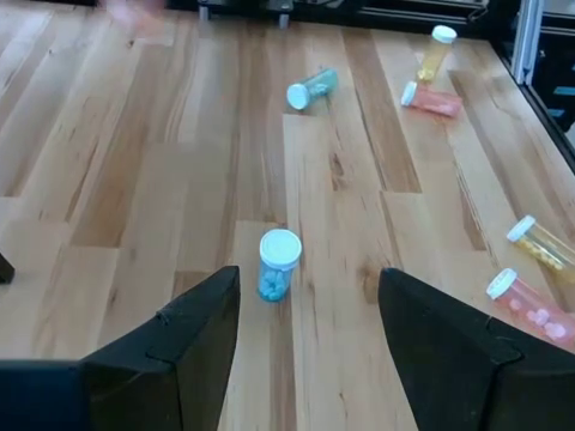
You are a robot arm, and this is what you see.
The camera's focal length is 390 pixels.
Moving leftward in the image from the bottle seen at (x=437, y=102), is the gripper heading away from or toward the white cap seen at (x=280, y=241)?

toward

Sliding the white cap seen at (x=280, y=241) away from the bottle seen at (x=437, y=102)? Push it left or right, as the camera sees it?

left

By the rule that equal-sized things look smaller with distance, which of two equal-sized objects at these positions would seem largest, the bottle seen at (x=437, y=102) or the white cap seen at (x=280, y=241)?

the white cap

